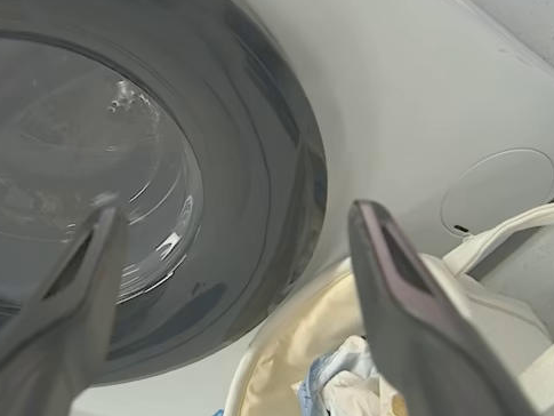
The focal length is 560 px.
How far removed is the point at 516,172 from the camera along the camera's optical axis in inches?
21.24

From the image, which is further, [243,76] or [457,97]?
[457,97]

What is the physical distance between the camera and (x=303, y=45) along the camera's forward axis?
0.410 metres

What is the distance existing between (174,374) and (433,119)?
0.404 metres

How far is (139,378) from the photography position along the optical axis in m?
0.595

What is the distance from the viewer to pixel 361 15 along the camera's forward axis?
404 millimetres

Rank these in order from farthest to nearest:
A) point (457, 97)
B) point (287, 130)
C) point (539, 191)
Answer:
point (539, 191) → point (457, 97) → point (287, 130)

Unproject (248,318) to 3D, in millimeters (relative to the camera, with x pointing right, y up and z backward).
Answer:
(-29, -104, -553)

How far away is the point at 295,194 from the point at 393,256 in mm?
355

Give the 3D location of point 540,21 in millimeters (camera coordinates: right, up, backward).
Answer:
(324, 230, -692)

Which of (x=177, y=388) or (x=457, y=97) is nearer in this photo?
(x=457, y=97)

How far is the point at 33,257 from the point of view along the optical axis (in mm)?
539

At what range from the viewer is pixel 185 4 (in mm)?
330

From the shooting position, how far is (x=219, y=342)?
0.574 meters

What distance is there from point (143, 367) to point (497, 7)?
0.639 metres

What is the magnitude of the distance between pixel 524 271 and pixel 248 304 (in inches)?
11.51

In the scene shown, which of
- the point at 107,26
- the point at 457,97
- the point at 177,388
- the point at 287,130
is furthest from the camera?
the point at 177,388

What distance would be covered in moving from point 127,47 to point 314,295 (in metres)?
0.307

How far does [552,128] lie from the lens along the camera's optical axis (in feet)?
1.684

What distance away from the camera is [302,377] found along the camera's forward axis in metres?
0.633

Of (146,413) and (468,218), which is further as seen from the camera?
(146,413)

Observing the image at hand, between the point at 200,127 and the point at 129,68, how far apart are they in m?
0.070

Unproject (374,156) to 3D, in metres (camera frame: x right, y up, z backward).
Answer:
(0.083, 0.046, -0.493)
